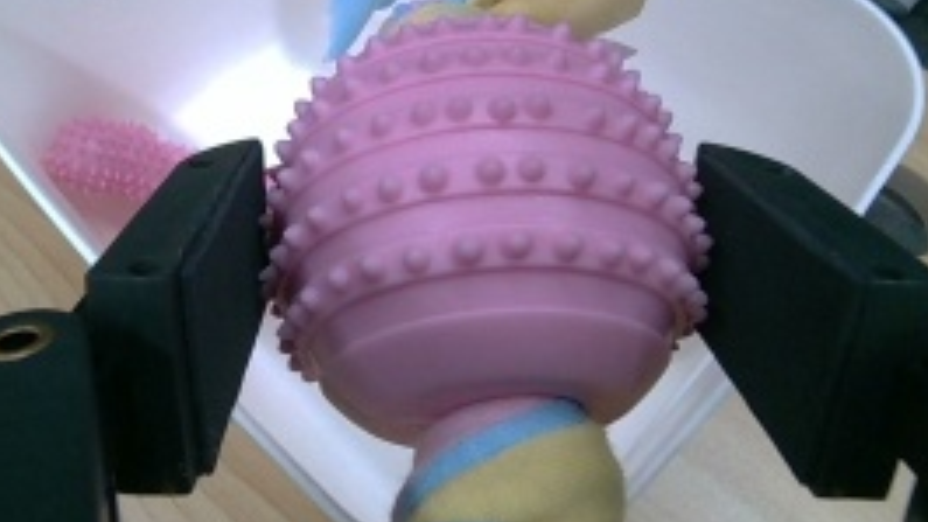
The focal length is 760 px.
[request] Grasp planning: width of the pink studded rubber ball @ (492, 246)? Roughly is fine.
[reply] Around 48 millimeters, I'd say.
